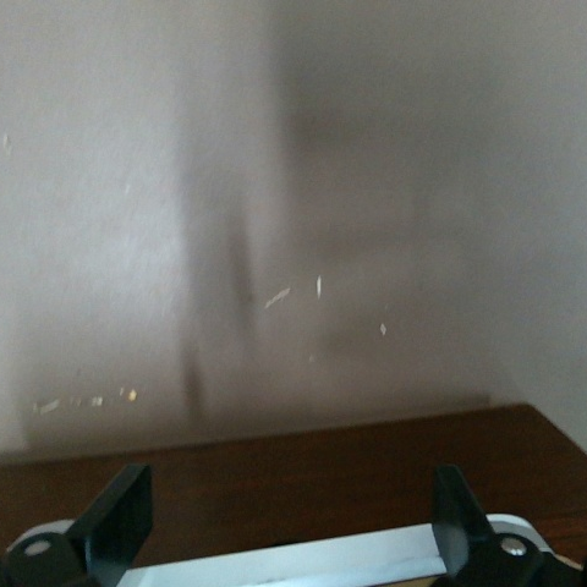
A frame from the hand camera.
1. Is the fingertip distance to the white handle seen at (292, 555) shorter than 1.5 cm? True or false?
False
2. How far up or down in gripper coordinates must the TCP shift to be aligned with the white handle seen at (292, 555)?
Down 3.4 cm
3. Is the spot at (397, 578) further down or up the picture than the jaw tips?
Down
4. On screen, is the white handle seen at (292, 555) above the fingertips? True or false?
False
